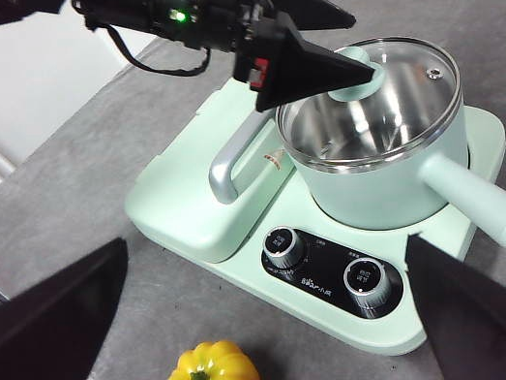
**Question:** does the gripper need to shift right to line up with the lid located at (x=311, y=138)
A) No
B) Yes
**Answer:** B

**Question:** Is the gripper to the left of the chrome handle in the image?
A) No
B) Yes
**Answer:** A

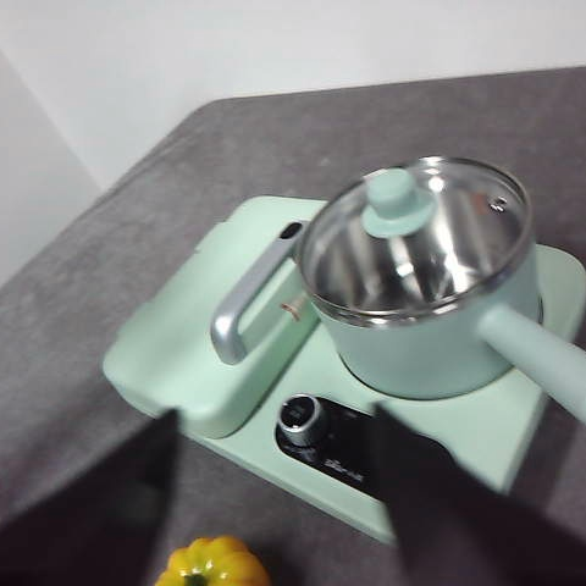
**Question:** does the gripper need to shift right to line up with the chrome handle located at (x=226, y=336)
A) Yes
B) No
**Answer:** B

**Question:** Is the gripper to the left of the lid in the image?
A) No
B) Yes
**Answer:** B

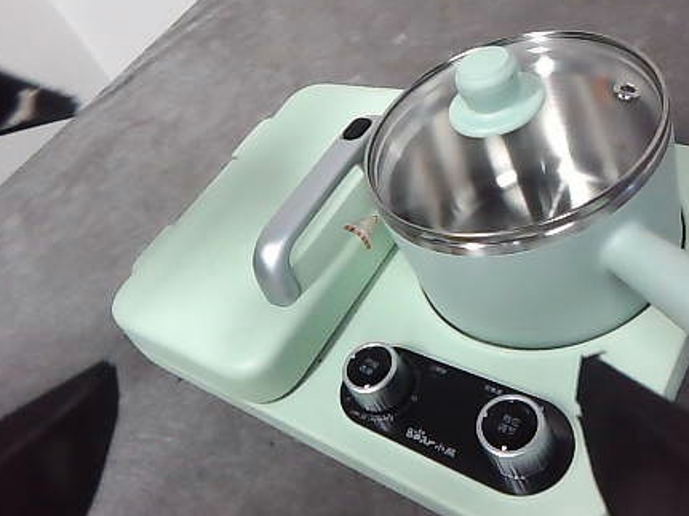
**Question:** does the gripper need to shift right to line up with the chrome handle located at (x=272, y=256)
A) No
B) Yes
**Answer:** A

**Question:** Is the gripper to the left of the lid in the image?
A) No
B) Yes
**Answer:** B

